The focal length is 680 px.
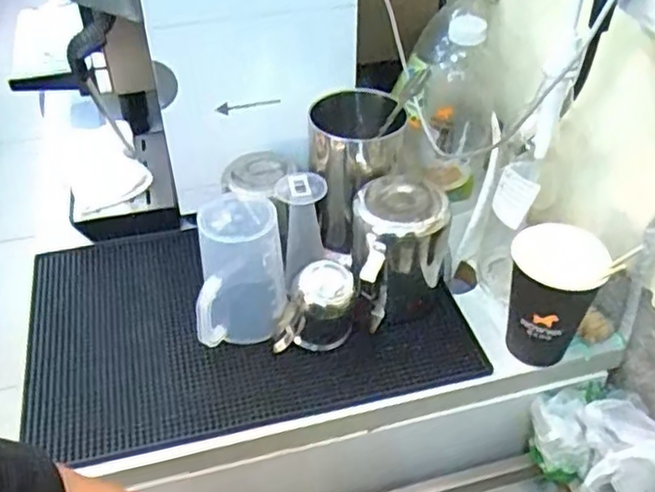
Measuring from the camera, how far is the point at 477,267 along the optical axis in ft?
2.595

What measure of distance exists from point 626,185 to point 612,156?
0.032 m

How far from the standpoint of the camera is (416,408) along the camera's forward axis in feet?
2.190

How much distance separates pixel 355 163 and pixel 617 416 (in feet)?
1.187

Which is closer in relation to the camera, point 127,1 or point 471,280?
point 127,1

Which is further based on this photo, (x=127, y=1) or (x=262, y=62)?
(x=262, y=62)

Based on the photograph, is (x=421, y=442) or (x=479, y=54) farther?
(x=479, y=54)

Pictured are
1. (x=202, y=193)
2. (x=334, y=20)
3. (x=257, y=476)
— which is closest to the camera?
(x=257, y=476)

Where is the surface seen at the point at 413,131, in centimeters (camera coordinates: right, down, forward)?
(10.8, -14.4, 85.3)

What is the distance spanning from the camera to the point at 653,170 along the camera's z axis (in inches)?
25.09

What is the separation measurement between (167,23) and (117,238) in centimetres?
28.0

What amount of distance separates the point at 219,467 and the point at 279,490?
3.33 inches

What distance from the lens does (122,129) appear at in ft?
3.095

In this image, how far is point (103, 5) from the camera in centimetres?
65.3

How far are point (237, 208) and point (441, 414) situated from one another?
0.956ft

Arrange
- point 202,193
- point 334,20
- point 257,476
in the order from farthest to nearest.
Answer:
point 202,193 → point 334,20 → point 257,476

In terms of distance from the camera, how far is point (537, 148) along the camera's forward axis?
663mm

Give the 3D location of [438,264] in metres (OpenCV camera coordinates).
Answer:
(0.117, 0.020, 0.718)

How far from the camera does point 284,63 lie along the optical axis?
2.470ft

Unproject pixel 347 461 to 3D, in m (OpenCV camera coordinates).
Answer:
(0.021, 0.218, 0.687)

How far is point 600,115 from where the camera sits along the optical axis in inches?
26.64

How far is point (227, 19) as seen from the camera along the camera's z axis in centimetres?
71.1

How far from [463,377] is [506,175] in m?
0.208
